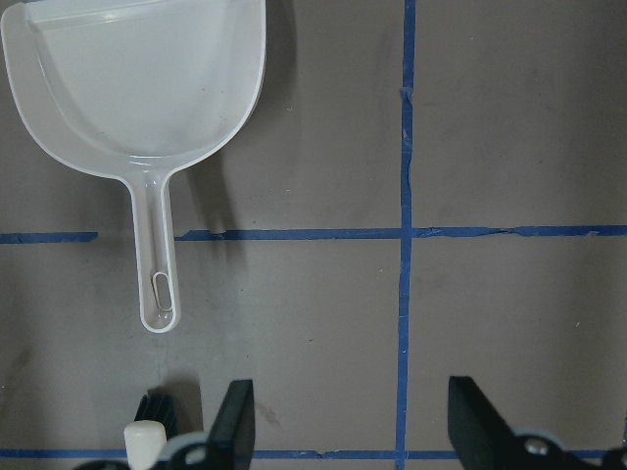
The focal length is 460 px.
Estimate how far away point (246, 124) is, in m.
0.427
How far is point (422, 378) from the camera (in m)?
0.467
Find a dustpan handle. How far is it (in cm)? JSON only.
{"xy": [158, 278], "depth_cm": 36.7}
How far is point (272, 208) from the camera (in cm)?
44.1
